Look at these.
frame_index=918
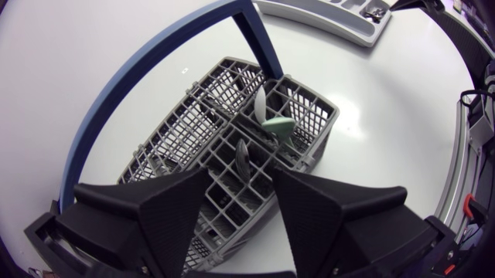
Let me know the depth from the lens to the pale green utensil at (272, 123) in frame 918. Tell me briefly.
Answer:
11.2 centimeters.
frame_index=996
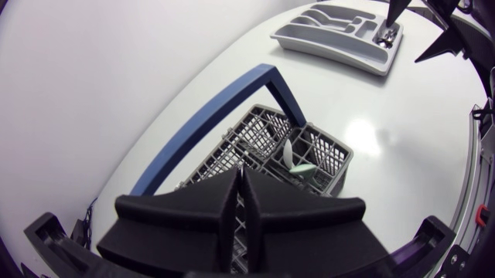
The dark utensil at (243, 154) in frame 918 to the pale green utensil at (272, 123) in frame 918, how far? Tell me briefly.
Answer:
The distance is about 2.8 centimeters.
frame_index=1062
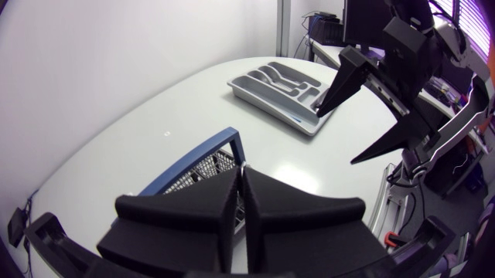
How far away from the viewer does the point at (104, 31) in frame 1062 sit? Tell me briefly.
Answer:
Close to 41.7 centimeters.
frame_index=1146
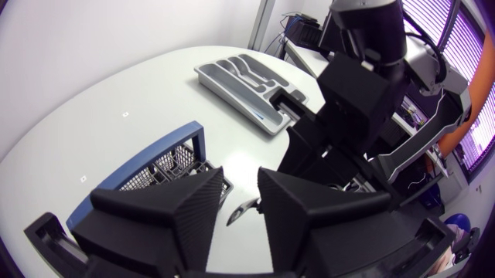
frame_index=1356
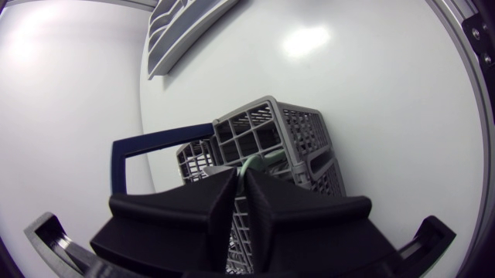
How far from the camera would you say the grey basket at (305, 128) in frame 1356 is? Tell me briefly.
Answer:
Its depth is about 13.9 centimeters.
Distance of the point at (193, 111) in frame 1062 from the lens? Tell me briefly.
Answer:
It's 61.0 centimeters away.
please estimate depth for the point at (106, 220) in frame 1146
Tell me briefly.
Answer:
That's 3.5 centimeters.
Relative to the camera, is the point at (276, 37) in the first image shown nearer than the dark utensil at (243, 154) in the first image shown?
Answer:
No.
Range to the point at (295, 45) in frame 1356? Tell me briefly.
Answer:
Depth: 22.0 centimeters.
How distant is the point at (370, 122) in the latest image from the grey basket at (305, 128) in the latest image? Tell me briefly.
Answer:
That's roughly 9.7 centimeters.
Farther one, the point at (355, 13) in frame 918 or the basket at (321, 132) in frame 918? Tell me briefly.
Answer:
The point at (355, 13) in frame 918.
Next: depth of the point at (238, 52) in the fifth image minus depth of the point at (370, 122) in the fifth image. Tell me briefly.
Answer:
That's about 12.9 centimeters.
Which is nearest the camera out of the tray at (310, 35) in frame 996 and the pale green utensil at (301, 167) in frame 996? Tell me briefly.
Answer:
Should be the pale green utensil.
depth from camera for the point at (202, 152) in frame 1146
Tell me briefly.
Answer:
It's roughly 25.9 centimeters from the lens.
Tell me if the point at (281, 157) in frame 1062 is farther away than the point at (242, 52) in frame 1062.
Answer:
No.
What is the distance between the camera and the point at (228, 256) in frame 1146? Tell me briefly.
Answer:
About 27.3 centimeters from the camera.
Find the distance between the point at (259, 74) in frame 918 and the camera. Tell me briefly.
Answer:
It's about 16.9 centimeters away.
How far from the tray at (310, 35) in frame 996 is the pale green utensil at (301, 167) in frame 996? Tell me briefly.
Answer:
roughly 47.6 centimeters
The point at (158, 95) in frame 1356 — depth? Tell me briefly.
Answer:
About 53.3 centimeters from the camera.
